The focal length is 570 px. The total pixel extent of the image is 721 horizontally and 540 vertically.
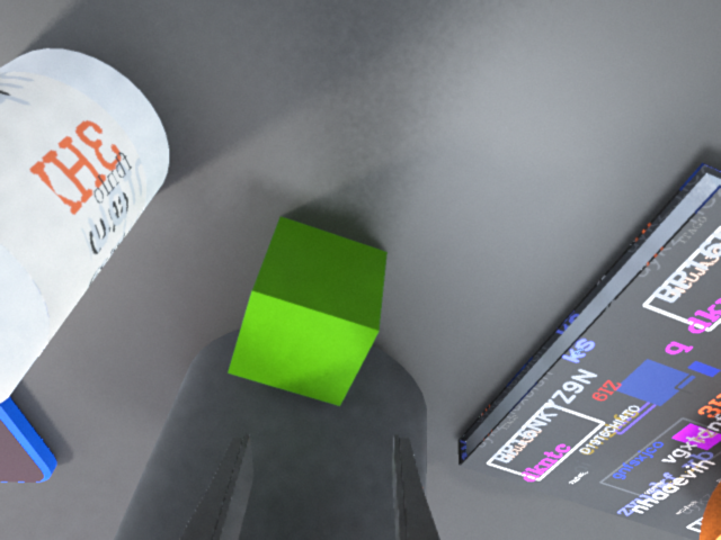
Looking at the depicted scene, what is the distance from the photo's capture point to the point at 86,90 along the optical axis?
12.2 centimetres

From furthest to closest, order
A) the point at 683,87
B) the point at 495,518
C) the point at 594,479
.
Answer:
the point at 495,518, the point at 594,479, the point at 683,87

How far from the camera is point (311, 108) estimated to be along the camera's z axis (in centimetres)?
13.3

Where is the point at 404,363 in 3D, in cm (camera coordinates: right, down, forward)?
(1.4, 3.0, 18.4)

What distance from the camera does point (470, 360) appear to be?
18.1 cm

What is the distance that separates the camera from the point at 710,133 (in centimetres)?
12.8

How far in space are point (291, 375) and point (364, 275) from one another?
0.104 ft

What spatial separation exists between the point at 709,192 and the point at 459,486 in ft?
0.479

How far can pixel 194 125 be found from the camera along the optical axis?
13.9cm

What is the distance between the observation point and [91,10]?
12.4 cm

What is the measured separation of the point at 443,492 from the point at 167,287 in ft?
0.445

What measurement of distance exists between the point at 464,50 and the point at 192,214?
82 mm

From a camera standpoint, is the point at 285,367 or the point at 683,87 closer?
the point at 683,87

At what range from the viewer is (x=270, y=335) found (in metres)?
0.138

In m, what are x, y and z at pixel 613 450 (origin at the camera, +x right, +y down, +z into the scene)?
(0.081, 0.058, 0.184)

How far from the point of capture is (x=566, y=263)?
154mm

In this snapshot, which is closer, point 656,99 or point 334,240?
point 656,99
